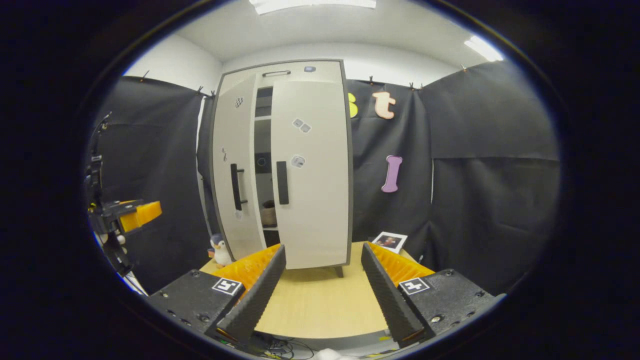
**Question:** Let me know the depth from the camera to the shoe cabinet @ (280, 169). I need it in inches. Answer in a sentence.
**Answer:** The shoe cabinet @ (280, 169) has a depth from the camera of 18.5 inches.

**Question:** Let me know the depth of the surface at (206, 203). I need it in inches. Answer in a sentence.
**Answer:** The surface at (206, 203) has a depth from the camera of 41.6 inches.

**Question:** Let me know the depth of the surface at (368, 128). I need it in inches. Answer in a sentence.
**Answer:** The surface at (368, 128) has a depth from the camera of 42.0 inches.

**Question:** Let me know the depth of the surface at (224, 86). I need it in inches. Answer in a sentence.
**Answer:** The surface at (224, 86) has a depth from the camera of 17.3 inches.

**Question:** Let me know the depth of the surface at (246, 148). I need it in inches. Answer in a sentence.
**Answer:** The surface at (246, 148) has a depth from the camera of 15.6 inches.

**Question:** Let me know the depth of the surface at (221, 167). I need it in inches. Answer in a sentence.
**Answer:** The surface at (221, 167) has a depth from the camera of 18.0 inches.

